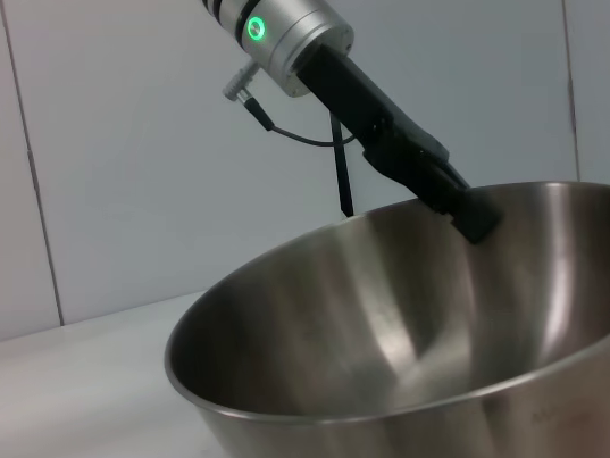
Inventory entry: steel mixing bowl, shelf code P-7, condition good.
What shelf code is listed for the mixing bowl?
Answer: P-7
Camera distance of the point at x=417, y=93? A rough figure will do.
Answer: 82 centimetres
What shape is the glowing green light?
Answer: The glowing green light is ring-shaped.
The bowl near x=428, y=363 closer than 51 centimetres to the lens?
Answer: yes
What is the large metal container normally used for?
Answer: Holding or mixing food
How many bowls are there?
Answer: There is one bowl.
camera-to-point at x=186, y=273 minus camera-to-point at x=136, y=343? A rough figure will do.
Answer: 19 centimetres
What depth does the camera see the point at x=510, y=88 at? A rough figure will do.
Answer: 69 centimetres
